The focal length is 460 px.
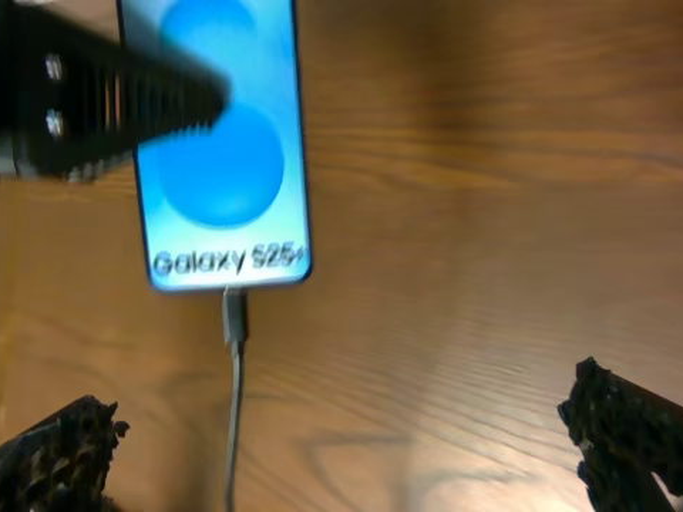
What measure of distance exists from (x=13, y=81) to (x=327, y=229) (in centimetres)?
25.2

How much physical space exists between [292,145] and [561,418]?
22.5 centimetres

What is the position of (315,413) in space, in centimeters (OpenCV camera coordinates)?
(-2.2, 13.1, 38.4)

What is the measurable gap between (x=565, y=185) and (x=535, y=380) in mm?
121

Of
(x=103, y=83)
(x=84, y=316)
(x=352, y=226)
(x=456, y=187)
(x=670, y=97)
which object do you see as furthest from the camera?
(x=84, y=316)

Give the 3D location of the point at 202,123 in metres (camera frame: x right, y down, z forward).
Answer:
(-0.058, -0.055, 0.189)

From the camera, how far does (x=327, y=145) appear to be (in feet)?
1.29

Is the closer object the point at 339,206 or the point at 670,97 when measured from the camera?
the point at 670,97

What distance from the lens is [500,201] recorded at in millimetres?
307

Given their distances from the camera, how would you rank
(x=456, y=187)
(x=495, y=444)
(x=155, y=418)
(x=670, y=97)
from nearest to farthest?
(x=670, y=97), (x=495, y=444), (x=456, y=187), (x=155, y=418)

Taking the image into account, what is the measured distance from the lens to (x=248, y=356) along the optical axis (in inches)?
17.06

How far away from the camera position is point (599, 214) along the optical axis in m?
0.27

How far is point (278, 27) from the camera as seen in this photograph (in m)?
0.19

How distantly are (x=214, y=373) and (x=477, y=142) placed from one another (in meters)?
0.33

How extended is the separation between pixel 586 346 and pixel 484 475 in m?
0.11

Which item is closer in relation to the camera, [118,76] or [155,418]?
[118,76]

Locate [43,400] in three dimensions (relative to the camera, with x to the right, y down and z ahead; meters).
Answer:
(-0.455, 0.220, 0.679)

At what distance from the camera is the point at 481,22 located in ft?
1.05

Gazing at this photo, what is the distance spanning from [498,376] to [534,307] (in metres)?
0.05

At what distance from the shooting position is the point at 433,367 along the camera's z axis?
12.88 inches

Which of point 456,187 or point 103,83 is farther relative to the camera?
point 456,187

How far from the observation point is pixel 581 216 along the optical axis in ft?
0.92

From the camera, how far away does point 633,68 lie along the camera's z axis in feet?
0.88
